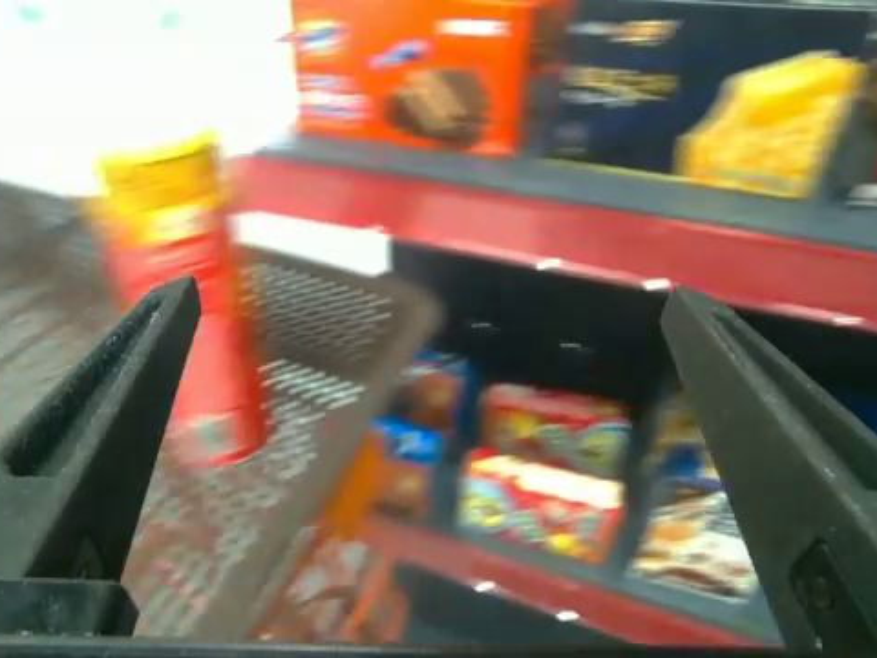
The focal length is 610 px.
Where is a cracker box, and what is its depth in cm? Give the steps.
Position in the image: (543, 505)
Edges: (461, 486), (619, 526)
Size in pixels = sqrt((619 - 461)^2 + (526 - 486)^2) = 163 px
Real size ≈ 14.5 cm
Distance from the camera = focal length * real size / size in pixels = 610 * 14.5 / 163 = 54.3 cm
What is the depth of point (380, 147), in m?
0.422
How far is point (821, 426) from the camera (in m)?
0.090
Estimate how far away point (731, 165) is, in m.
0.355
